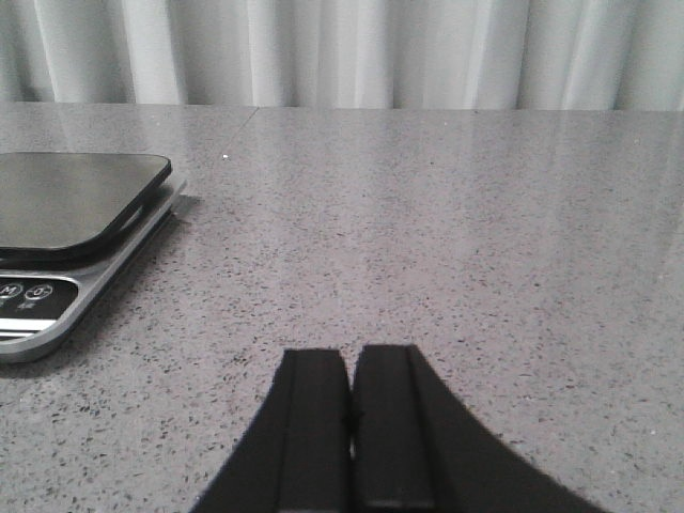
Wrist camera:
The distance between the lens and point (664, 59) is 63.8 centimetres.
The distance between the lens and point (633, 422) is 20.8 centimetres.
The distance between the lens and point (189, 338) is 25.5 centimetres.
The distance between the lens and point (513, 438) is 20.1 centimetres.
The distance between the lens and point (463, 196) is 41.2 centimetres.
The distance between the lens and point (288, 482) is 7.2 centimetres.
